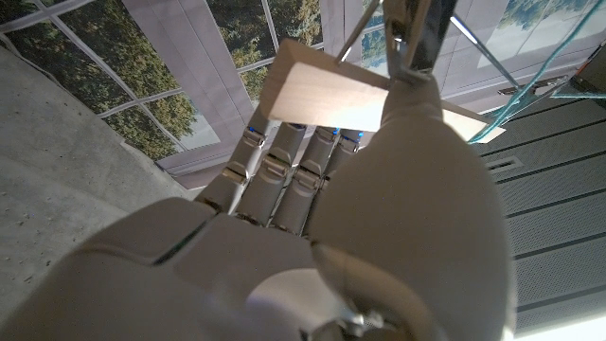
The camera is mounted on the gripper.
Input: Quick one: depth of the surface at (527, 249) in cm?
Output: about 115 cm
Input: So how far away from us is the surface at (499, 86) in this picture in cm?
Output: about 76 cm
Input: I'd like the distance from the camera to the surface at (510, 162). I need it in cm.
Output: about 142 cm
Input: How far away from the viewer does the surface at (543, 38) sit in cm?
Output: about 65 cm
Input: Can you measure the surface at (95, 40) to the surface at (527, 249) in cm?
Output: about 191 cm
